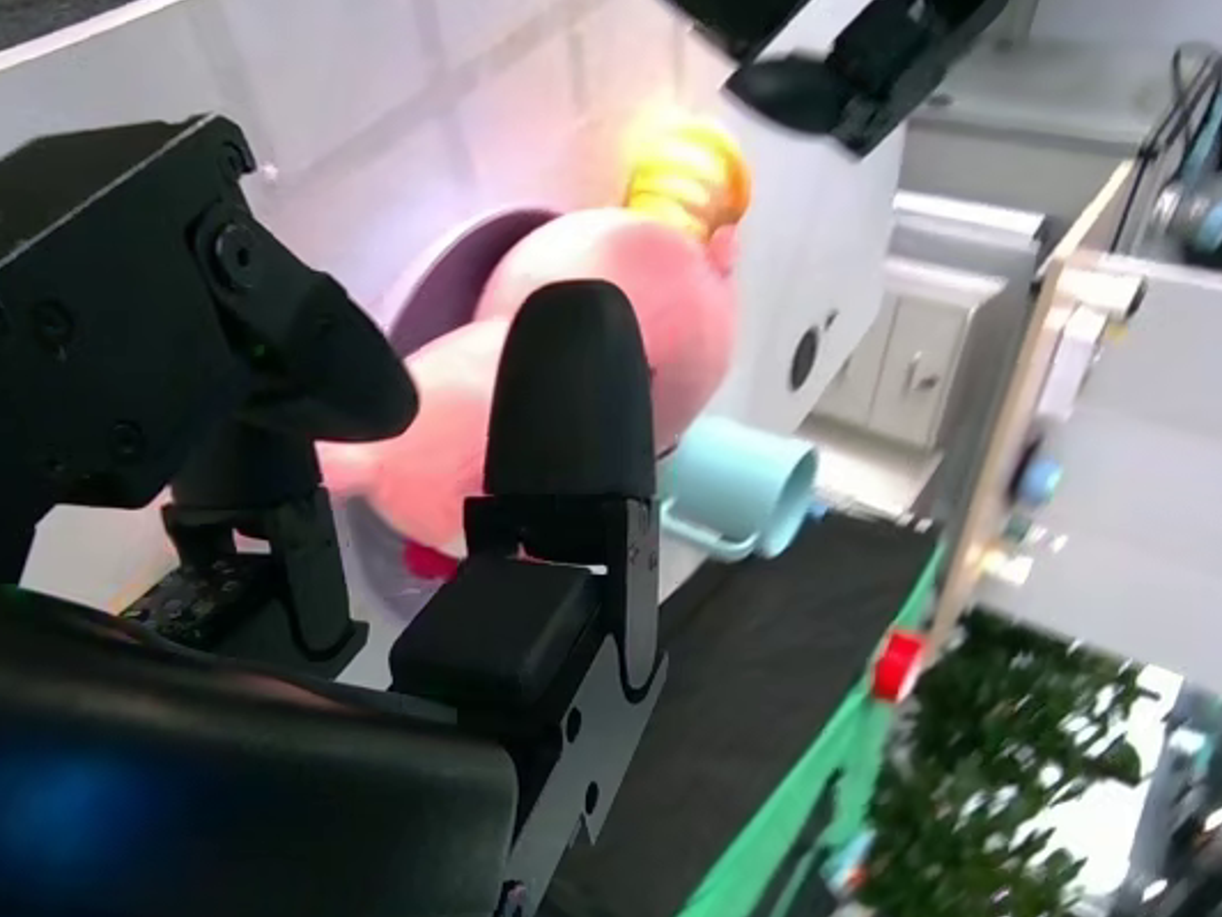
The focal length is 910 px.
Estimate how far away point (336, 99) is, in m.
0.312
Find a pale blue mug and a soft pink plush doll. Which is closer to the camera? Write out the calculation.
Pale blue mug: pixel (738, 488), depth ≈ 56.0 cm
Soft pink plush doll: pixel (416, 476), depth ≈ 31.8 cm
Comparison: 31.8 < 56.0
Closer: soft pink plush doll
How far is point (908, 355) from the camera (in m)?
2.030
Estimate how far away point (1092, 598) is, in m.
2.381
